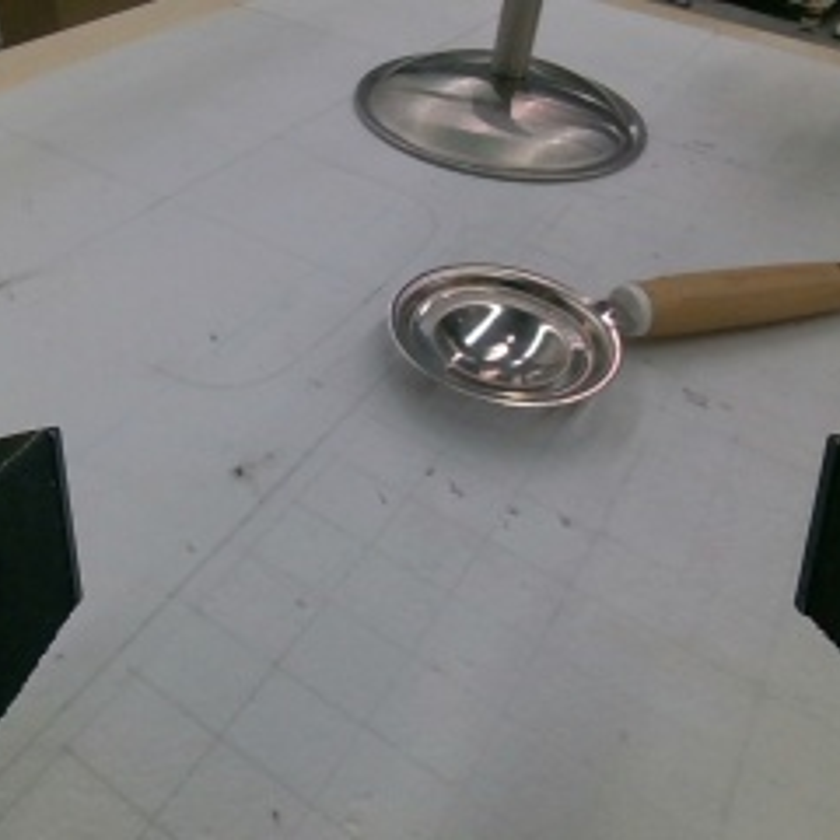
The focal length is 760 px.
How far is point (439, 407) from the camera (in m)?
0.232
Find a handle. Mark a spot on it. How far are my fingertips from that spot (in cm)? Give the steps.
Where the fingertips would meet: at (425, 470), depth ≈ 11.4 cm
Handle: at (684, 306), depth ≈ 25.1 cm
Forward = object depth − fingertip depth = 25.1 − 11.4 = 13.7 cm
Right of the fingertips ≈ 9.7 cm
Down from the fingertips ≈ -4.5 cm
Distance = √(forward² + right² + down²) = √(13.7² + 9.7² + (-4.5)²) = 17.4 cm
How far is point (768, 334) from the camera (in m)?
0.272
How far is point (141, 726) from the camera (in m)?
0.157
